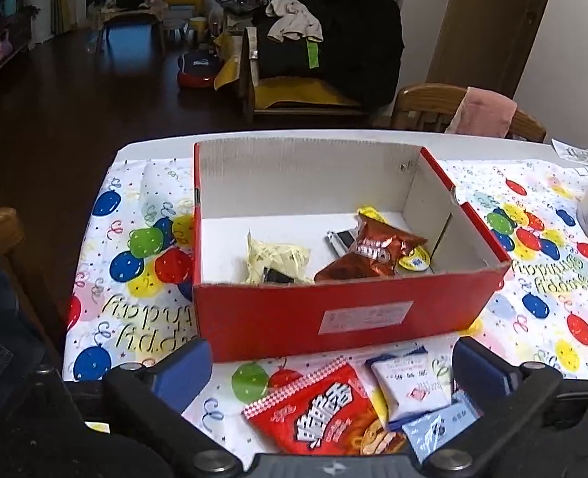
Prompt: Does the red cardboard box located at column 354, row 312 appear deeper in the image than the brown-red foil bag located at column 370, row 253? (yes/no)
Response: no

Prompt: What's the distance to the light blue packet located at column 440, row 428 from the camera position? In cm, please. Say it as you would aloud.
Response: twenty-nine centimetres

Prompt: How far away does the white packet located at column 410, row 380 sit from the point where this was shot? In cm, please. Say it as you would aloud.
Response: thirty-four centimetres

Prompt: Is it the point at column 109, row 305 or the red snack bag located at column 324, row 417 that's farther from the camera?
Response: the point at column 109, row 305

Prompt: At what distance from the camera does the pale yellow packet located at column 276, row 258 appear? In cm, please. Say it as you would aloud.
Response: thirty-nine centimetres

